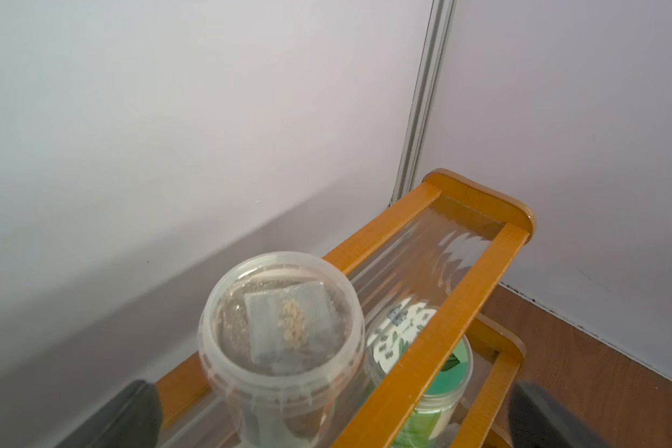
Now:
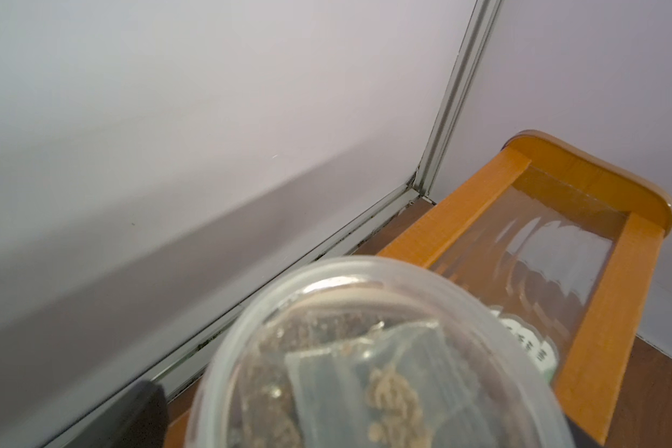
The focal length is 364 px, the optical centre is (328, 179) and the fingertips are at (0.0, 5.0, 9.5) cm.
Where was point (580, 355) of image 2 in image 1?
[443, 314]
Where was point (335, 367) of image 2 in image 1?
[267, 299]
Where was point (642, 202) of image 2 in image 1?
[512, 215]
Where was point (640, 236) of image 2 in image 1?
[508, 238]
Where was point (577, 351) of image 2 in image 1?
[442, 312]
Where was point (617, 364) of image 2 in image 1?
[466, 317]
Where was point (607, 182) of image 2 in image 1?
[489, 202]
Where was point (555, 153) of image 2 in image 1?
[455, 184]
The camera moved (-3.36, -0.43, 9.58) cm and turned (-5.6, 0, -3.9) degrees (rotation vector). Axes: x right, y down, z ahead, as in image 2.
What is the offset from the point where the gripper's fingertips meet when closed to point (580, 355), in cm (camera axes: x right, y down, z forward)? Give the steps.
In image 1: (443, 314)
Lens distortion: small
With the camera's turn undone = (443, 314) rotated by (5.6, 0, 3.9) degrees = (431, 282)
Parallax in x = 431 − 580 = -149 px
Pixels from centre = 431 − 328 = 103 px
Depth = (focal length × move right − pixels from centre × move ahead) ÷ parallax = (364 × (-3.36) − 103 × 9.58) ÷ (-149) = (-1223.04 − 986.74) ÷ (-149) = -2209.78 ÷ (-149) = 14.8 cm
Right of the camera ≈ 10.3 cm
Down from the camera ≈ 6.7 cm
From the fingertips = (right, down, depth) − fingertips = (10.3, 6.7, 14.8) − (0.0, 5.0, 9.5) = (10.3, 1.7, 5.3) cm
Between the fingers? no
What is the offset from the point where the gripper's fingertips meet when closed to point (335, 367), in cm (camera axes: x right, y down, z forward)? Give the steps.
In image 1: (267, 299)
Lens distortion: small
With the camera's turn undone = (267, 299) rotated by (5.6, 0, 3.9) degrees = (262, 256)
Parallax in y = 256 − 367 = -111 px
Pixels from centre = 256 − 179 = 77 px
Depth = (focal length × move down − pixels from centre × move ahead) ÷ parallax = (364 × (-0.43) − 77 × 9.58) ÷ (-111) = (-156.52 − 737.66) ÷ (-111) = -894.18 ÷ (-111) = 8.1 cm
Right of the camera ≈ 0.2 cm
Down from the camera ≈ 3.9 cm
From the fingertips = (right, down, depth) − fingertips = (0.2, 3.9, 8.1) − (0.0, 5.0, 9.5) = (0.2, -1.1, -1.4) cm
Between the fingers? maybe
